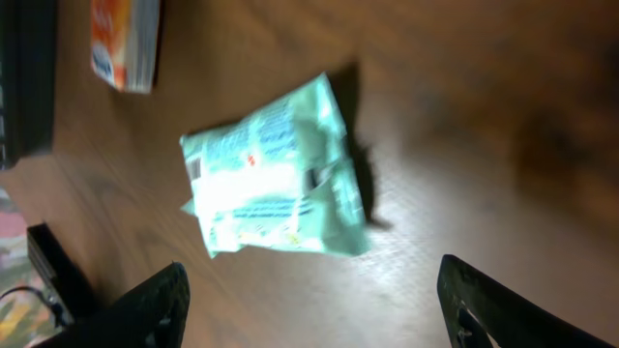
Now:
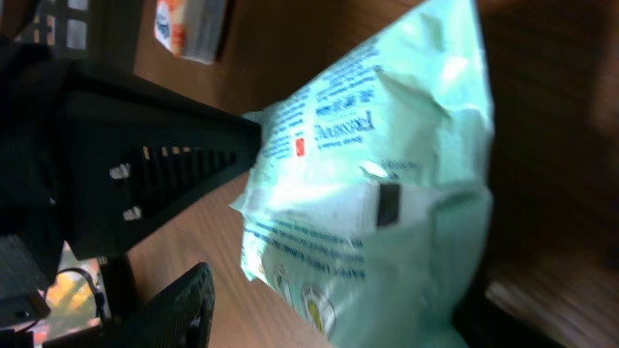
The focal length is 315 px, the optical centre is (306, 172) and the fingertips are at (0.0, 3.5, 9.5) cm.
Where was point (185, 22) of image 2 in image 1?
[125, 64]
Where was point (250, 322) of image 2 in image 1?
[213, 283]
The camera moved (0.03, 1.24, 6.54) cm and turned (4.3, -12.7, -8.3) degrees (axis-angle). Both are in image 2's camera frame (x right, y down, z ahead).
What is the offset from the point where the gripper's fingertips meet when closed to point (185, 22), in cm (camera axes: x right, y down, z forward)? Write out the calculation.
Match in image 1: (125, 64)
Lens distortion: small
With the camera's turn undone = (125, 64) rotated by (-4.3, 12.7, 8.3) degrees = (225, 81)
Disparity in y = 81 - 22 = 59 px
Pixels from centre = 81 - 172 = -91 px
Depth = (focal length * move down - pixels from centre * move ahead) / disparity = (315 * 1.24 - (-91) * 6.54) / 59 = (390.6 - (-595.14)) / 59 = 985.74 / 59 = 16.7 cm
Right of the camera = (x - centre x) * depth / focal length = (185 - 306) * 16.7 / 315 = -6.4 cm
Down from the camera = (y - centre y) * depth / focal length = (22 - 172) * 16.7 / 315 = -8.0 cm
From the fingertips = (right, down, depth) - fingertips = (-6.4, -8.0, 16.7) - (0.0, 3.5, 9.5) = (-6.4, -11.5, 7.2) cm
Between the fingers? no
